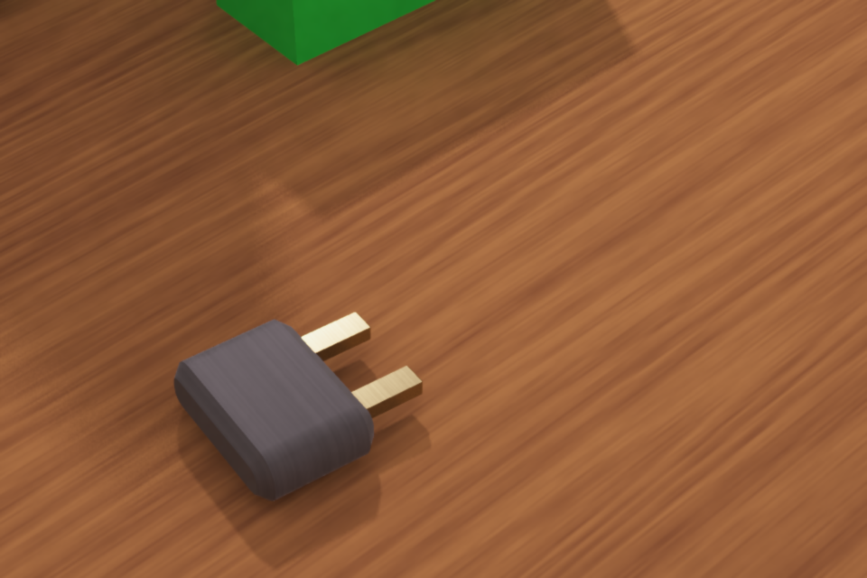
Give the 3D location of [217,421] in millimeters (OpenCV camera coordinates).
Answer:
(-48, 29, 415)

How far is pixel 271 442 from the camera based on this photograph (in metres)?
0.407

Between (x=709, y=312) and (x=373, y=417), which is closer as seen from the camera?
(x=373, y=417)

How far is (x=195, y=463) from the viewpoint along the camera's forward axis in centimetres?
42.2

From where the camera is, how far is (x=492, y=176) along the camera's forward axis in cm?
49.6

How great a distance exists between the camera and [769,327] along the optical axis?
45.3cm

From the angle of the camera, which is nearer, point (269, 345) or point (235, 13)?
point (269, 345)

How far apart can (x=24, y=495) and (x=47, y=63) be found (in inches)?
6.50

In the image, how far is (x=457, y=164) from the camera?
1.641 ft

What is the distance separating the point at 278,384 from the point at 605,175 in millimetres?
122

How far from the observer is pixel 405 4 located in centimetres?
55.1

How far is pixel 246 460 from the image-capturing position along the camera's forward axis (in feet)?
1.334

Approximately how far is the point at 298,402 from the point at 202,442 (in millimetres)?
27

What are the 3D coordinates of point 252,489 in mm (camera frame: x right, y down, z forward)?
(-40, 44, 410)

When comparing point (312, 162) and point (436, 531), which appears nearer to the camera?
point (436, 531)

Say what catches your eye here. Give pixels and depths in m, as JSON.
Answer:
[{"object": "charger", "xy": [286, 403], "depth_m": 0.416}]

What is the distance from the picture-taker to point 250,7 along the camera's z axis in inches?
21.30

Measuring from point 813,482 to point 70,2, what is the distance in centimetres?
27.3
